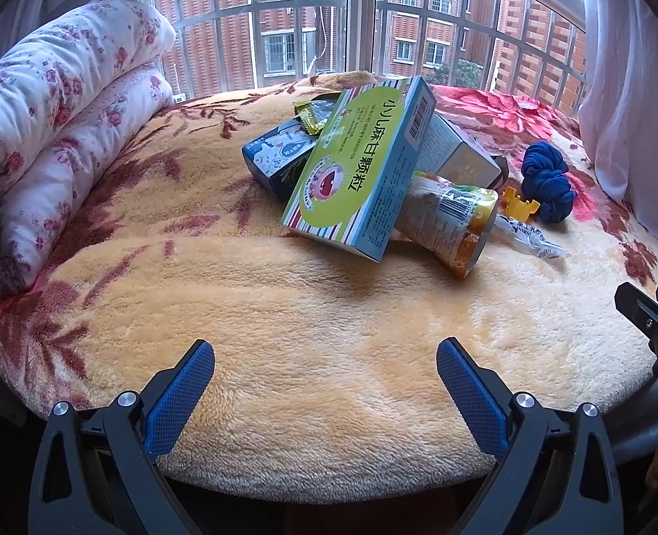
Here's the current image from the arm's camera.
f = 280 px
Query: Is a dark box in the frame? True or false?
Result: True
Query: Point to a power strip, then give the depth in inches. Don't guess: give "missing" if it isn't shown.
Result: missing
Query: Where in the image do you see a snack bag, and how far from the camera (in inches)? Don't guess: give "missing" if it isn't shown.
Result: (x=455, y=212), 6.7 inches
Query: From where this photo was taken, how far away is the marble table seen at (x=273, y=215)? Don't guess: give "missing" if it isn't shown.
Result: missing
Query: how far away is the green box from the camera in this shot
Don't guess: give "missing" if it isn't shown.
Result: About 6.9 inches
